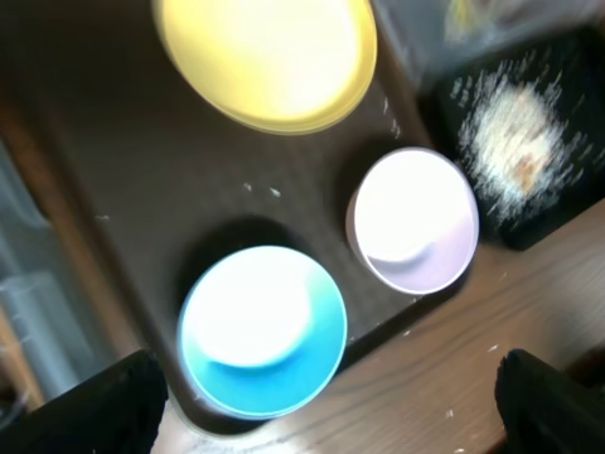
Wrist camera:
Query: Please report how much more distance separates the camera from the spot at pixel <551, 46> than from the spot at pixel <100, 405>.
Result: approx. 15.1 inches
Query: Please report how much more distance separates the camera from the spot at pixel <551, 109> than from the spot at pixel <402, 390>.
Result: approx. 3.0 inches
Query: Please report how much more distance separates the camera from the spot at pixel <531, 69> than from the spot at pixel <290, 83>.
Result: approx. 3.4 inches
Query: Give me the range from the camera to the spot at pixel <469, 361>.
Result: approx. 15.7 inches
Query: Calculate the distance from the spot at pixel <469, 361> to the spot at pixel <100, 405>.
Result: approx. 15.5 inches
